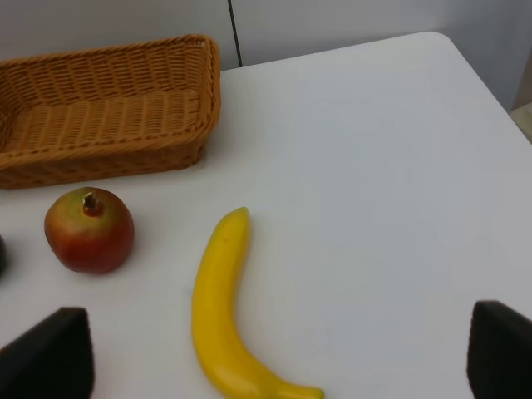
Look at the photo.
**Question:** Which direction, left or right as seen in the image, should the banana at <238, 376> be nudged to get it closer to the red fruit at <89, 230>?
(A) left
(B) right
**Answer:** A

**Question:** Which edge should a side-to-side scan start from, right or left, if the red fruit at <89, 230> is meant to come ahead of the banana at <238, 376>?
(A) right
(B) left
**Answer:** B

